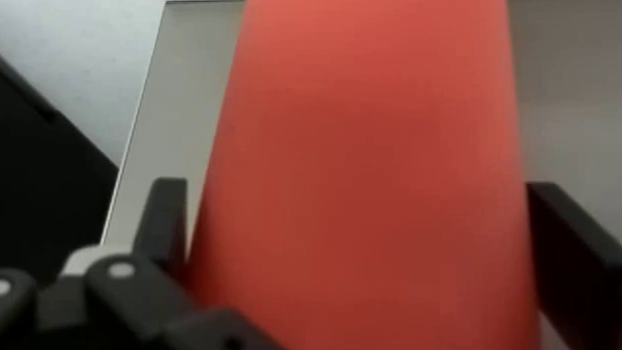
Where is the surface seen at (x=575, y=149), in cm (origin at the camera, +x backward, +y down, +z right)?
(-23.2, -0.8, 7.8)

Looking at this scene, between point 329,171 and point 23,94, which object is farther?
point 23,94

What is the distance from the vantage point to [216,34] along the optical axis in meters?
0.283

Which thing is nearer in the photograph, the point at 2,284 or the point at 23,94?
the point at 2,284

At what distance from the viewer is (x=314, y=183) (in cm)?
13.9

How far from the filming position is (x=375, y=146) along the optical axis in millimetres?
142

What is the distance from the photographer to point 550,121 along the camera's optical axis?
0.779ft

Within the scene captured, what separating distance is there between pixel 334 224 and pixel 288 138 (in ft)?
0.070

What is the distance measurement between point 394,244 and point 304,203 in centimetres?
1.8

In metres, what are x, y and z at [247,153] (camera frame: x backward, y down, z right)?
(-0.150, -0.004, -0.013)

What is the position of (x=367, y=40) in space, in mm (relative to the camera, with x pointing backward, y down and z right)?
(-153, -28, 11)

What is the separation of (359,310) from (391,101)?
42 millimetres

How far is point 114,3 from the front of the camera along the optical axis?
1.105 ft

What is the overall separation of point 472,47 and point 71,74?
0.310 meters

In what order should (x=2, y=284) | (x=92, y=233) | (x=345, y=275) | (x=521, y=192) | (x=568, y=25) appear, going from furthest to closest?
(x=92, y=233) → (x=568, y=25) → (x=521, y=192) → (x=345, y=275) → (x=2, y=284)

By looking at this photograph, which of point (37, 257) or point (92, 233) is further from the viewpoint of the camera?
point (92, 233)

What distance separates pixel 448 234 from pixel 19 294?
74 mm

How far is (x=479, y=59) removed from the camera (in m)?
0.159

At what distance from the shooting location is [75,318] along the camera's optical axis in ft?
0.366

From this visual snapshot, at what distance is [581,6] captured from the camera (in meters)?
0.250

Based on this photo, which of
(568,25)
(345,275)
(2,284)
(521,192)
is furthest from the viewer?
(568,25)

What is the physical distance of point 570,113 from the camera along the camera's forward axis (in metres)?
0.237

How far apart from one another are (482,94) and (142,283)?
3.21 inches
